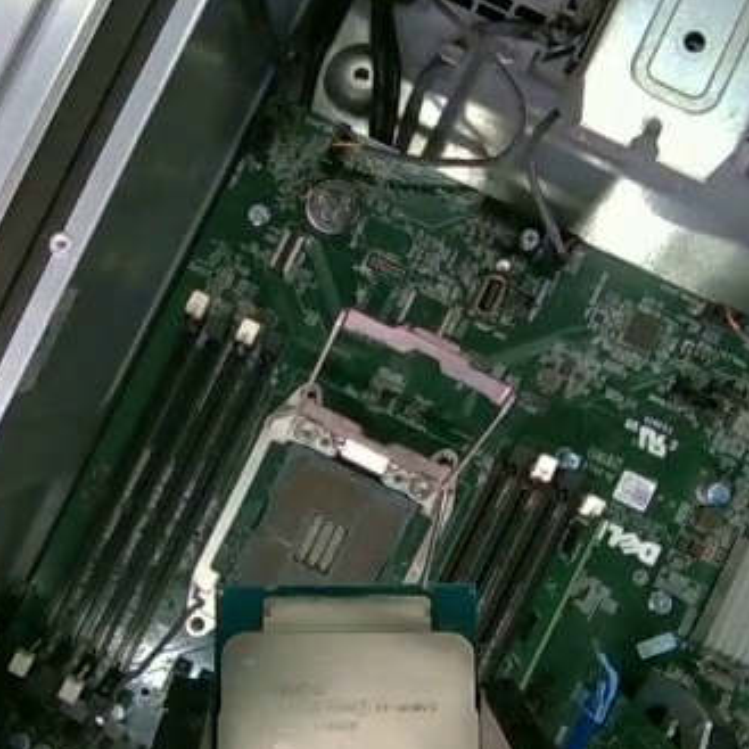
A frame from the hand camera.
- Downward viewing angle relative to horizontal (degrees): 88
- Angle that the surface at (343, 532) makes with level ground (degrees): 3
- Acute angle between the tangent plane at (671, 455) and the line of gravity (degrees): 89
